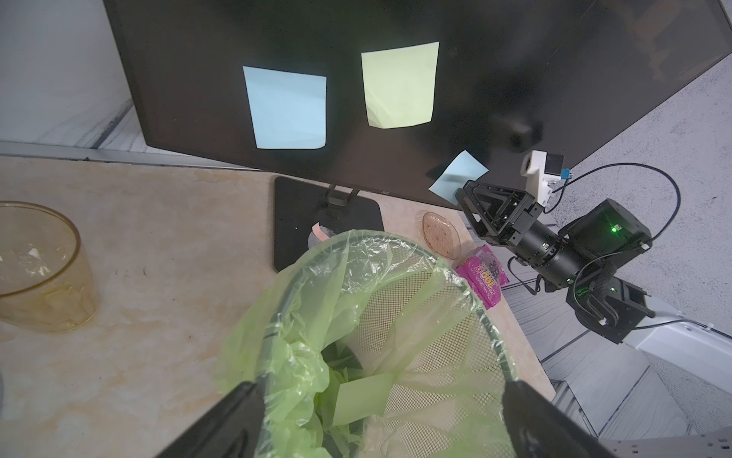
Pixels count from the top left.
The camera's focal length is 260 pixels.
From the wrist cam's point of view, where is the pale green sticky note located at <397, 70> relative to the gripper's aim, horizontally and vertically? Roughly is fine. Right 1 in, up 4 in.
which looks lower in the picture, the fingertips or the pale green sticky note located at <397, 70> The fingertips.
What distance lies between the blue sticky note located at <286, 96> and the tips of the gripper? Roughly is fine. Approximately 10 in.
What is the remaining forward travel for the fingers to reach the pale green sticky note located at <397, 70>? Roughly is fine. Approximately 9 in.
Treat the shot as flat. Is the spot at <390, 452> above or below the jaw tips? Below.
